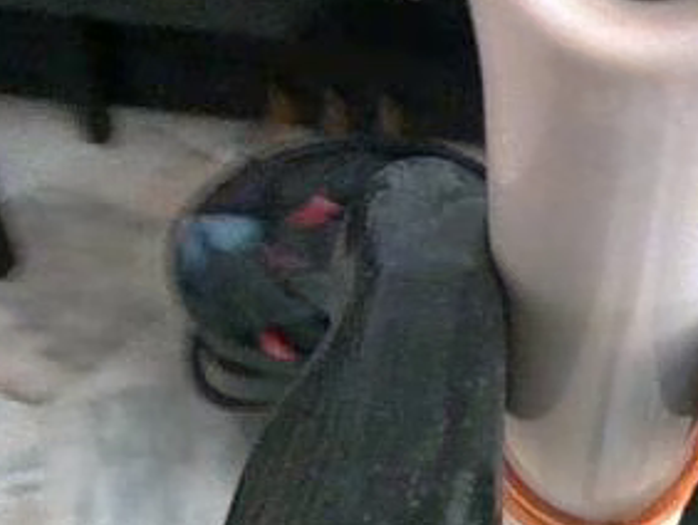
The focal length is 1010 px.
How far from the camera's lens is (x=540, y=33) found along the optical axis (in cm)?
5.9

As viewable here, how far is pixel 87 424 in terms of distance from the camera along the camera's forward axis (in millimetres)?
1032

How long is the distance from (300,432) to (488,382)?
0.045 ft

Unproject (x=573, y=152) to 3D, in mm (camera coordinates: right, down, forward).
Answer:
(15, -7, 65)

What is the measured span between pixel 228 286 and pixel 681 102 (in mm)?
741

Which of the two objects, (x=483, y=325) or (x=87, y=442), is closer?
(x=483, y=325)

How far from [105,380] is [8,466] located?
0.114 metres

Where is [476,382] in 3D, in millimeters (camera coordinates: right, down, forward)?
(9, 8, 71)

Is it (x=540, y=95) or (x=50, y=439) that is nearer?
(x=540, y=95)

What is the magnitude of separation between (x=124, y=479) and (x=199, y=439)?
0.234ft

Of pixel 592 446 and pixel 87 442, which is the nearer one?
pixel 592 446

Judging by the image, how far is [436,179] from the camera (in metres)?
0.095

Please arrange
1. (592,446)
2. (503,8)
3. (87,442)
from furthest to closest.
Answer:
(87,442), (592,446), (503,8)

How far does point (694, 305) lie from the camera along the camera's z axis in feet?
0.243

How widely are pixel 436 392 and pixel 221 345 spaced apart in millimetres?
700

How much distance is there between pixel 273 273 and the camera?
2.587 ft

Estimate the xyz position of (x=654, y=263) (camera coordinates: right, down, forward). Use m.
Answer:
(0.022, 0.000, 0.070)

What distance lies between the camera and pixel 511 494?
0.108m

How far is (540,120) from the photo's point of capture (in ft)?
0.211

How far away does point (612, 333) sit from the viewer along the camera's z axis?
0.077 meters

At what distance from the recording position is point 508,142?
69 mm

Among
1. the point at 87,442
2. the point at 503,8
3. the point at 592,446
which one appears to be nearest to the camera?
the point at 503,8
